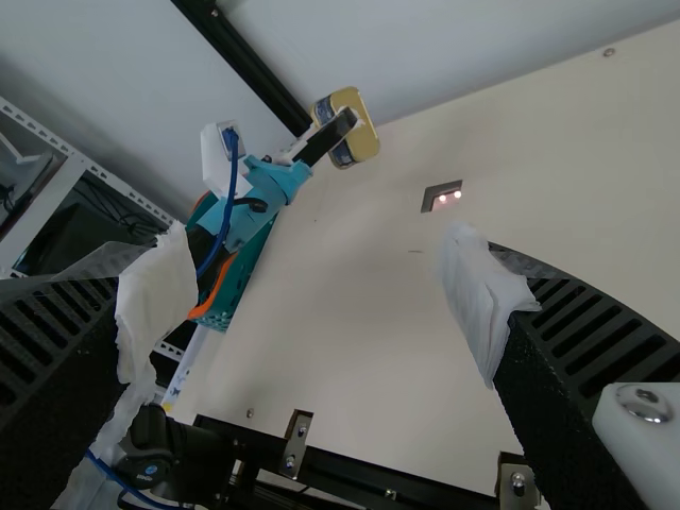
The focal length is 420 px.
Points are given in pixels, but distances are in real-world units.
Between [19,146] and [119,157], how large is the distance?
0.838 feet

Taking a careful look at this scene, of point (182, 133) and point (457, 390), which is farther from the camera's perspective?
point (182, 133)

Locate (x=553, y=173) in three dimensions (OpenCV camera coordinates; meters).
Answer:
(0.270, -0.103, 0.527)

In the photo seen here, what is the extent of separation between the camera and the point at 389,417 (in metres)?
0.484

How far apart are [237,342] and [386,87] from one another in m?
0.552

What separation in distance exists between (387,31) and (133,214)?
1.012m

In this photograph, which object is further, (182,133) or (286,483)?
(182,133)

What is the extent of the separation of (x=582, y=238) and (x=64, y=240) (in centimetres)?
126.6

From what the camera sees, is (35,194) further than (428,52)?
Yes

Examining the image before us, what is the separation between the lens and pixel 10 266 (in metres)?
1.053

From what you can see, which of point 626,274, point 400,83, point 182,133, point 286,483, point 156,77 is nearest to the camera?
point 626,274

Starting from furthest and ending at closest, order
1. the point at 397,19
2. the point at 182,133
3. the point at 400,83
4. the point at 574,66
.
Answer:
the point at 182,133 > the point at 400,83 > the point at 397,19 > the point at 574,66

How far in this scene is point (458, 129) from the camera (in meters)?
0.681

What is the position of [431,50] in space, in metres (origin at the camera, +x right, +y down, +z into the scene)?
(0.156, -0.350, 0.710)

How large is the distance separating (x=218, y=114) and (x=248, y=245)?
0.388 metres

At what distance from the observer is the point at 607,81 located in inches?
21.61

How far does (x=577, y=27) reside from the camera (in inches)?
24.05

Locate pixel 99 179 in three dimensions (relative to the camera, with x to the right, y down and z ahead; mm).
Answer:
(-731, -229, 1253)

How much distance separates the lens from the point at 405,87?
786 millimetres

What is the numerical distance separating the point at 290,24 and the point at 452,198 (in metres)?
0.445

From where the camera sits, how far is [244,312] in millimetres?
774

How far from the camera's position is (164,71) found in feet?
3.085

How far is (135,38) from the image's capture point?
885mm
